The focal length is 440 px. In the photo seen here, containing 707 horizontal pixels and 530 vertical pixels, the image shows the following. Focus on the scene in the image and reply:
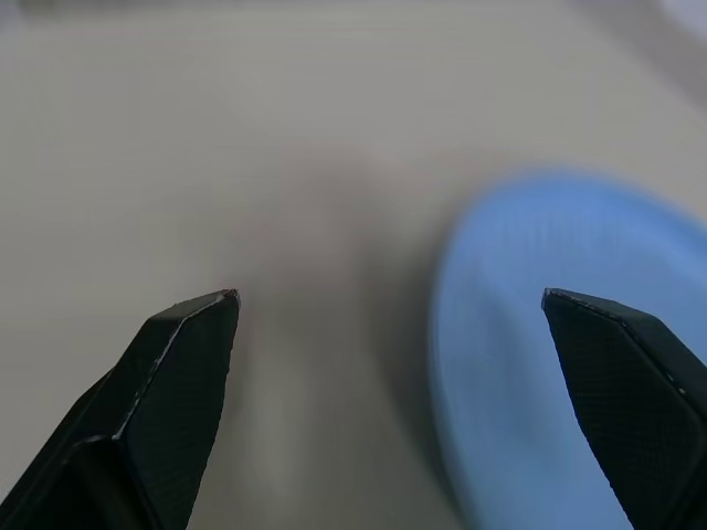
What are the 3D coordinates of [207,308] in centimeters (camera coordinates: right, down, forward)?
(-2.9, 0.8, 8.5)

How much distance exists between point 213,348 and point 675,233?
0.208 m

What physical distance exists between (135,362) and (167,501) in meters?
0.021

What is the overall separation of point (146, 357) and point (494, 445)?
0.299ft

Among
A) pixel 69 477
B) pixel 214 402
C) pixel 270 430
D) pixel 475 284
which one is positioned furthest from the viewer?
pixel 475 284

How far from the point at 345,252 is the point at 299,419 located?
5.5 centimetres

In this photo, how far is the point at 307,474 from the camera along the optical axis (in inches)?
4.20

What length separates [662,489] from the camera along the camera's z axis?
0.063 m

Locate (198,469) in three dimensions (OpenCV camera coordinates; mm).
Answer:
(-27, 36, 76)

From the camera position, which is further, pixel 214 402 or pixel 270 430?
pixel 270 430

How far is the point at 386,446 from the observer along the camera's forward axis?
0.380ft

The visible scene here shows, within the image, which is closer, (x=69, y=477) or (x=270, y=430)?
(x=69, y=477)

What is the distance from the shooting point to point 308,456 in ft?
0.358

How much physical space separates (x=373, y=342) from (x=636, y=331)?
0.073 m

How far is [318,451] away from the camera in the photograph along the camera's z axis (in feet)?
0.363

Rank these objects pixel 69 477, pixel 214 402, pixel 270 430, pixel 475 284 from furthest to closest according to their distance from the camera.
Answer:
pixel 475 284 > pixel 270 430 > pixel 214 402 > pixel 69 477

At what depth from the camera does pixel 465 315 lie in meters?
0.140

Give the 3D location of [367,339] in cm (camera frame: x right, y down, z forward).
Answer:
(0.4, 2.2, 13.1)

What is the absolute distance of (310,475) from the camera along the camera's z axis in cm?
10.7

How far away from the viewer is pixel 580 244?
180 millimetres

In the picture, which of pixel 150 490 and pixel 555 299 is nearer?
pixel 150 490

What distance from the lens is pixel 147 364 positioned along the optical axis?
0.213ft

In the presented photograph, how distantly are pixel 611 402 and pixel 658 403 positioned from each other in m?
0.012
